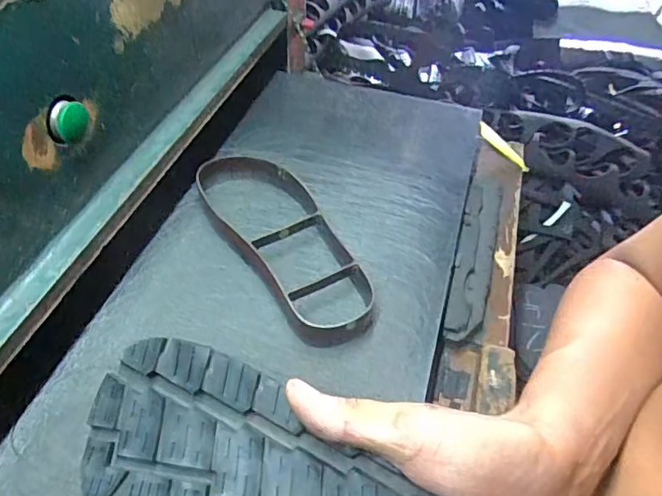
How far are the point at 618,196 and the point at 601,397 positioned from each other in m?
1.404

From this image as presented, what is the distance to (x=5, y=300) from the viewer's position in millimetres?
416

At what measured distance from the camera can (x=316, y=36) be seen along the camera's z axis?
67.50 inches

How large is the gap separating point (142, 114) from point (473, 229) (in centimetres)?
44.2

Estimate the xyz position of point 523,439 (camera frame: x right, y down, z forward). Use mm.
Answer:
(80, 80, 222)

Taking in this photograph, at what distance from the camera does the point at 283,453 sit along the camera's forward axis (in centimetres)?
23.7

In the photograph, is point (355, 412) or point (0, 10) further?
point (0, 10)

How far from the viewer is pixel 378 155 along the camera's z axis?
75.0 cm

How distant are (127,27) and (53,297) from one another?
0.273m

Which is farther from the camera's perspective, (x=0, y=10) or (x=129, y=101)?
(x=129, y=101)

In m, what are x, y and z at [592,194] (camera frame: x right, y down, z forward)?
(0.718, -0.148, 1.479)

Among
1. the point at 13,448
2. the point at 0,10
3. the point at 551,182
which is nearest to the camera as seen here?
the point at 0,10

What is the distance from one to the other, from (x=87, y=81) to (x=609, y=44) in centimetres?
231.5

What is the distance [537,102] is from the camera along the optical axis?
1710 mm

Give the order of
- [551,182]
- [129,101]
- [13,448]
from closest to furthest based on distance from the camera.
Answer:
[13,448]
[129,101]
[551,182]

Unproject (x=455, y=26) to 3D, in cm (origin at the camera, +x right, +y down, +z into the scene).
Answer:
(52.0, -93.8, 221.6)

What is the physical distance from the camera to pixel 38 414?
448 millimetres

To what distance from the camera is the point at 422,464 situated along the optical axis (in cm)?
21.6

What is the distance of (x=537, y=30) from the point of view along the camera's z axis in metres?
2.230

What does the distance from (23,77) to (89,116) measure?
7.9 centimetres

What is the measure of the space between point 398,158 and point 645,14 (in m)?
2.206

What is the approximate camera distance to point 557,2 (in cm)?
232.6

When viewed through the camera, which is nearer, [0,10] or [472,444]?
[472,444]
